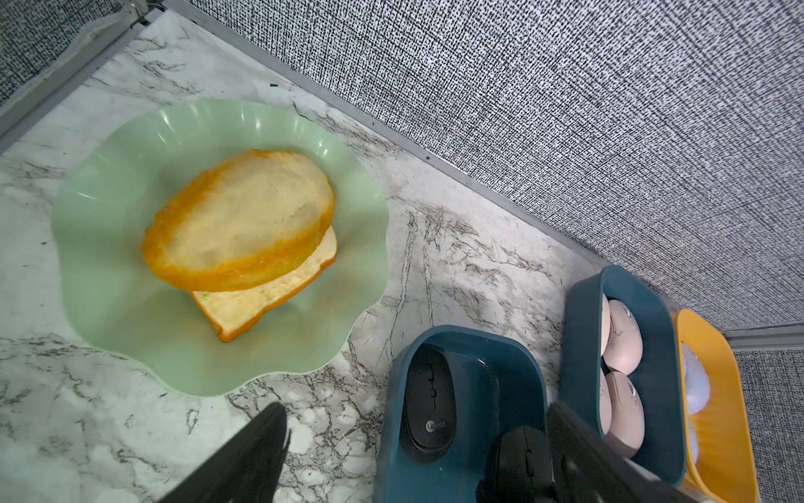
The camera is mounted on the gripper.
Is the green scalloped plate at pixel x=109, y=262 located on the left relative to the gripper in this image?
yep
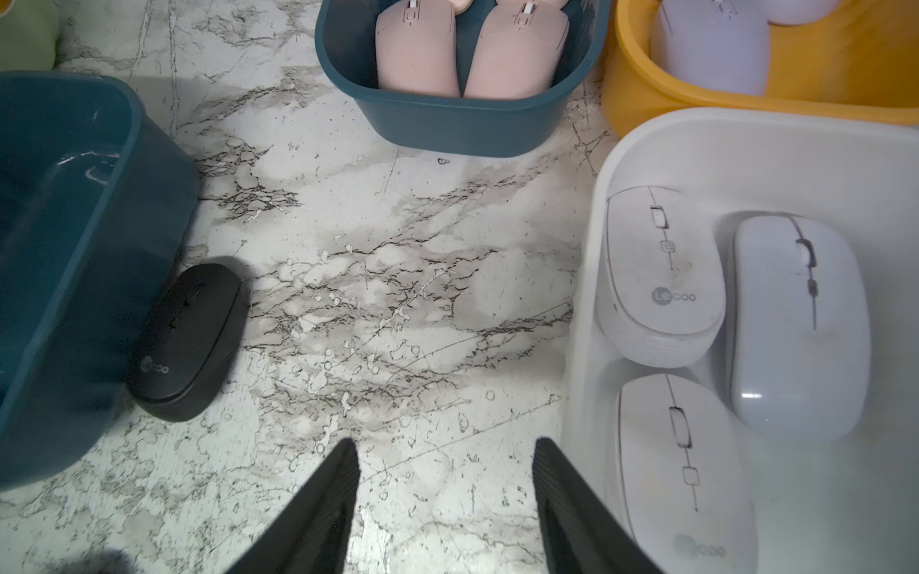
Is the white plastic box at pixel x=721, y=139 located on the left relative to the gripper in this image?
nope
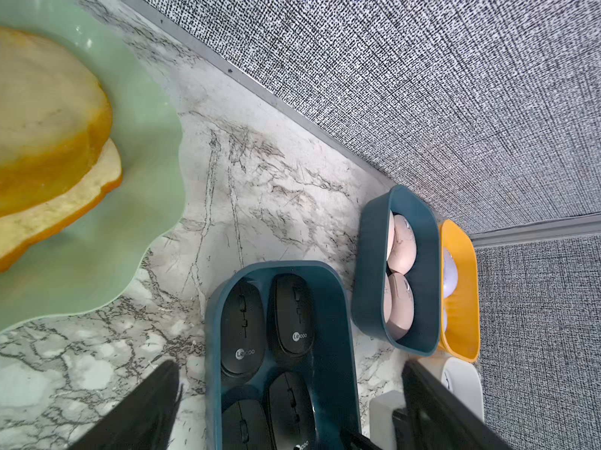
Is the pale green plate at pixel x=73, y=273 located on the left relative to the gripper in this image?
yep
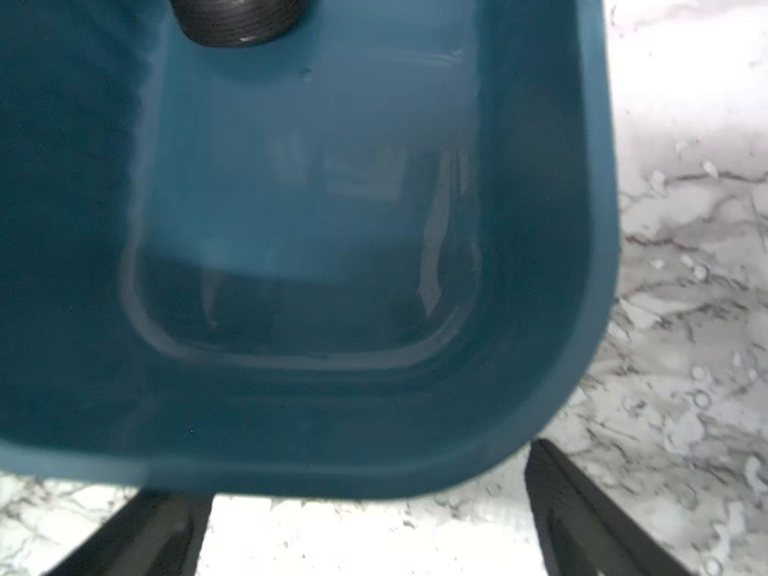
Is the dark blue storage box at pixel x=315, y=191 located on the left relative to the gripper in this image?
yep
